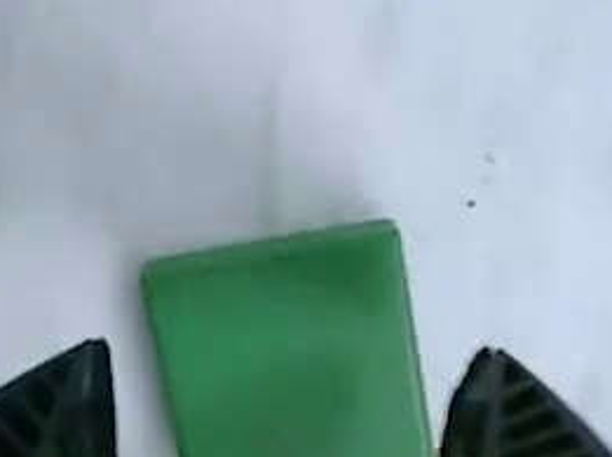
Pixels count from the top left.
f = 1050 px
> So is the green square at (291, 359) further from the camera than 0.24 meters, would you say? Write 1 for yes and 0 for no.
0
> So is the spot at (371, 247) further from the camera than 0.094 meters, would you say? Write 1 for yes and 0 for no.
1
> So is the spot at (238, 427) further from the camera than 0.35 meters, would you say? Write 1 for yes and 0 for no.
0
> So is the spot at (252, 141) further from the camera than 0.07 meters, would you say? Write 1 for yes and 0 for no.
1
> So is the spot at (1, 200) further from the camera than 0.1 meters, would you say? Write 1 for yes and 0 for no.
1
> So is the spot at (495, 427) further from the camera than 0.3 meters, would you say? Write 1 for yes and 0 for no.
0
